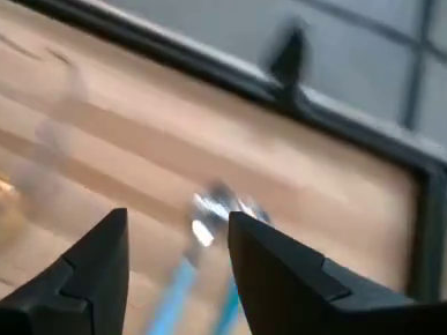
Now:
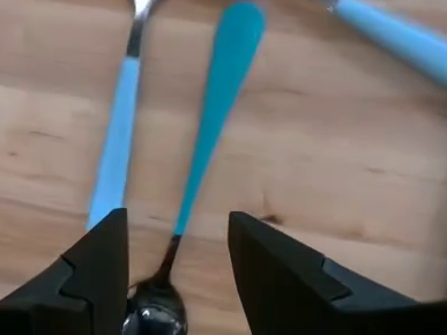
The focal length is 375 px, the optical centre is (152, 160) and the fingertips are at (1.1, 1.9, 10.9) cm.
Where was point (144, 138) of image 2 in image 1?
[189, 314]
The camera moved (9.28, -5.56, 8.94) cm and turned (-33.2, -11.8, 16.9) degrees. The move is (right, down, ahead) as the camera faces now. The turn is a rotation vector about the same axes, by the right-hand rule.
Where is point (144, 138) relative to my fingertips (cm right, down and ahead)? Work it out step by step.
Match in image 1: (189, 314)
Lens distortion: small
Without the rotation = (189, 314) rotated by (33.2, 11.8, -16.9) degrees = (278, 63)
Disparity in x = 278 - 144 = 134 px
Pixels from centre = 278 - 152 = 126 px
Depth = (focal length × move right - pixels from centre × move ahead) / disparity = (375 × 9.28 - 126 × 8.94) / 134 = (3480 - 1126.44) / 134 = 2353.56 / 134 = 17.6 cm
Right of the camera = (x - centre x) × depth / focal length = (144 - 152) × 17.6 / 375 = -0.4 cm
Down from the camera = (y - centre y) × depth / focal length = (138 - 160) × 17.6 / 375 = -1.0 cm
Offset = (right, down, depth) - fingertips = (-0.4, -1.0, 17.6) - (1.1, 1.9, 10.9) = (-1.5, -2.9, 6.7) cm
Is that point where the fingertips would close? no
